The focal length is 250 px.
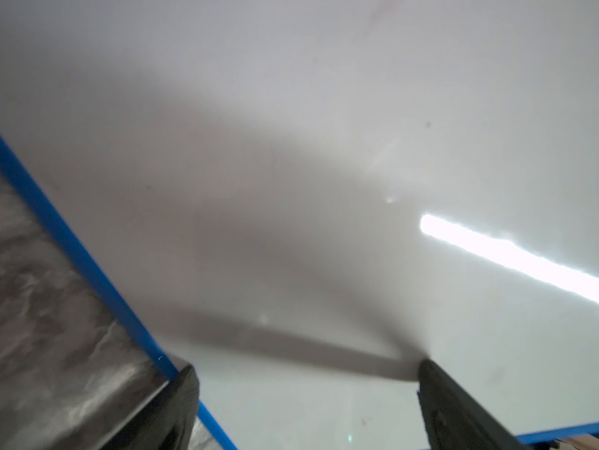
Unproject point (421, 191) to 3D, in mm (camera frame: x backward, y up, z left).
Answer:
(-64, 8, -32)

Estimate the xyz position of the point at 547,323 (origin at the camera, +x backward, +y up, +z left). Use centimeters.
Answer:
(-8.0, -3.1, -8.3)

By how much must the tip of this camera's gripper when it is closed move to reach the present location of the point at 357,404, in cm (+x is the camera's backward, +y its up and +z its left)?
(-0.6, -1.6, -2.0)

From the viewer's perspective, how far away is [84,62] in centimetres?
5.9

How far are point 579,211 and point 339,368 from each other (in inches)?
3.48

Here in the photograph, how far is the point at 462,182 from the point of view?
2.51 inches

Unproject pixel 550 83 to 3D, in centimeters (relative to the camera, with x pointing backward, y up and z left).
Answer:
(-5.7, 3.1, -5.9)

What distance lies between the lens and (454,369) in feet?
0.302

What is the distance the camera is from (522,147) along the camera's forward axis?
62mm

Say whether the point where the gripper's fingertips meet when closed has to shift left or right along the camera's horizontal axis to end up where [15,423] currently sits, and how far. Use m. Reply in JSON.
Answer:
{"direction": "left", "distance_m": 0.082}

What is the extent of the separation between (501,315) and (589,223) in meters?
0.035

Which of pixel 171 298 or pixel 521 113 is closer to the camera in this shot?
pixel 521 113

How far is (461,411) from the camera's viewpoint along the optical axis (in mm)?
65

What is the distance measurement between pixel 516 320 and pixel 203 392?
112 mm

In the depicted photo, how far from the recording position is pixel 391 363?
9.4cm

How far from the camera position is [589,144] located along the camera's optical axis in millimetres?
63

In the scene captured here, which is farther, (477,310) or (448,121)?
(477,310)

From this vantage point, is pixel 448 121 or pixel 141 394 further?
pixel 141 394

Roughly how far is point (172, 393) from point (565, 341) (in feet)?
0.433

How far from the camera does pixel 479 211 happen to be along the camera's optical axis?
0.066 meters

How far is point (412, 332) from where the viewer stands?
0.088 m

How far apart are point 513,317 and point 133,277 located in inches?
4.84

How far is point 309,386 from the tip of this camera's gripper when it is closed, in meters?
0.006
